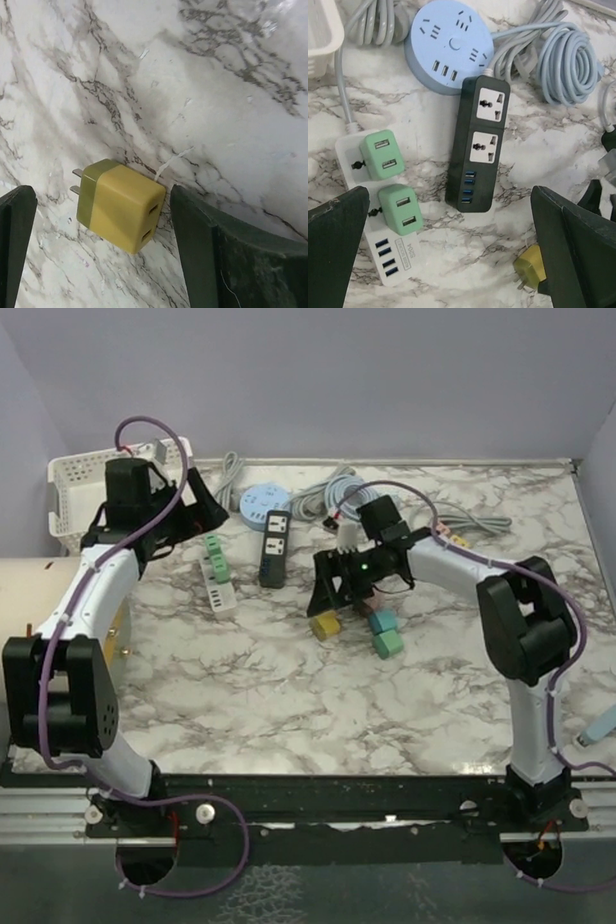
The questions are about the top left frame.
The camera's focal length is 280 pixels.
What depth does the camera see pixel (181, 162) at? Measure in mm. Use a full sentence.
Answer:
From the viewpoint of this photo, pixel (181, 162) is 156 mm away.
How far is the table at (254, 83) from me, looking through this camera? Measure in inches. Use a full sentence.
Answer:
From the viewpoint of this photo, the table at (254, 83) is 5.1 in away.
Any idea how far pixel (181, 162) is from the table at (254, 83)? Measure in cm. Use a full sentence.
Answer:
The estimated distance from the table at (254, 83) to pixel (181, 162) is 5.3 cm.
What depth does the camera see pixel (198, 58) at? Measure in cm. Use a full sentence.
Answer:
Pixel (198, 58) appears at a camera distance of 13.8 cm.
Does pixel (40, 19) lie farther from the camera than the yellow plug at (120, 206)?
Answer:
Yep.
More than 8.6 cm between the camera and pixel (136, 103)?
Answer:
Yep.
